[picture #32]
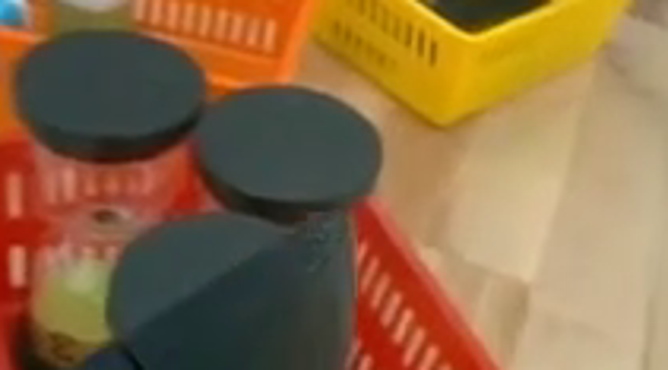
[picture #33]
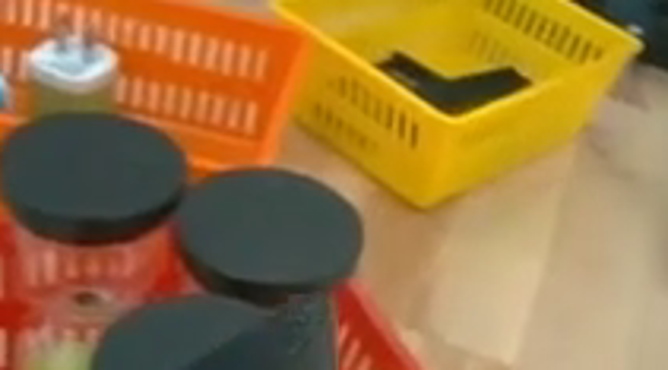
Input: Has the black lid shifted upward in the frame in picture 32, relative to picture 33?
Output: Yes.
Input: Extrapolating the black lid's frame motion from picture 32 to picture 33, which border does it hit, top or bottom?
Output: Bottom.
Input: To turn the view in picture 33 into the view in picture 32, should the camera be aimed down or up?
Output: Down.
